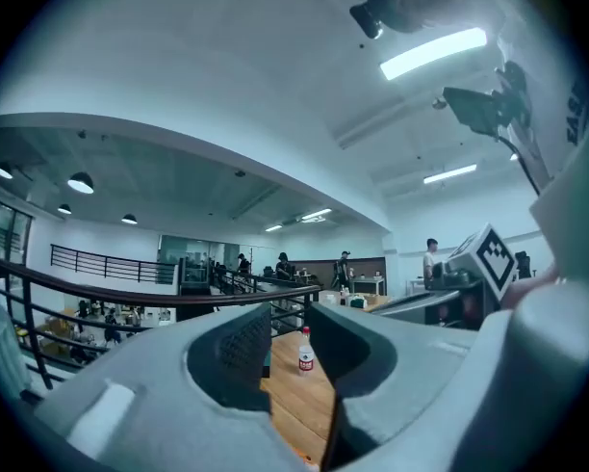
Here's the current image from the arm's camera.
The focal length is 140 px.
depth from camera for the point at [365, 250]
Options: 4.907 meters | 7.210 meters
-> 4.907 meters
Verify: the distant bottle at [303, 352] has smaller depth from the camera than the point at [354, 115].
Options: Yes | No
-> Yes
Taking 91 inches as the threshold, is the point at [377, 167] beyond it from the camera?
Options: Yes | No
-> Yes
